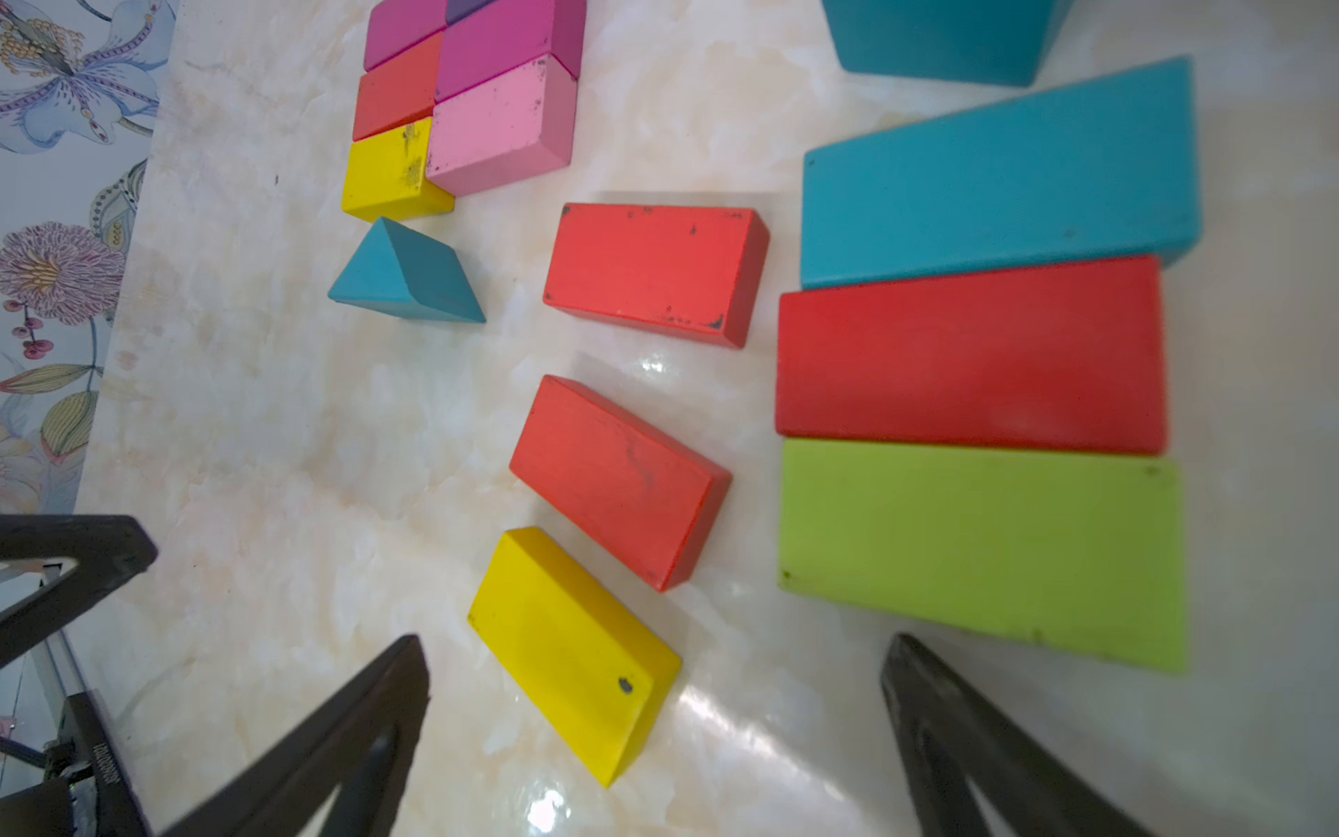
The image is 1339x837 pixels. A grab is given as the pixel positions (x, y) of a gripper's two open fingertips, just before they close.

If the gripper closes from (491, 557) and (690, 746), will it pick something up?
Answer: Yes

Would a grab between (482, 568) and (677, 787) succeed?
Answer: Yes

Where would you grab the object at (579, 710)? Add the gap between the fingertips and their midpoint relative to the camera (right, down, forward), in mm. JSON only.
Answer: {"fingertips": [[497, 533], [684, 771]], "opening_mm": 84, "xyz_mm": [-22, 63, 135]}

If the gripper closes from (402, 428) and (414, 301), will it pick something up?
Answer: No

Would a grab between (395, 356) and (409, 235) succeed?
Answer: Yes

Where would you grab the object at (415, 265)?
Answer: [[419, 349], [442, 212]]

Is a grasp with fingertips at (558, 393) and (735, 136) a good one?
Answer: No

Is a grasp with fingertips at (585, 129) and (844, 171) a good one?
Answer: No

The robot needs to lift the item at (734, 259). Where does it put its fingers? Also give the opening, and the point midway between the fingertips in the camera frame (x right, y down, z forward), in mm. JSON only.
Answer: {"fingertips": [[634, 371], [680, 182]], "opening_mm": 52, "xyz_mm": [1, -33, 135]}

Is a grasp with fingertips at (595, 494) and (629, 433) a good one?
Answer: No

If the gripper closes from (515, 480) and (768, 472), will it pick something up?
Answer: Yes

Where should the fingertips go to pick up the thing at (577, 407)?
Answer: [[523, 405], [771, 542]]

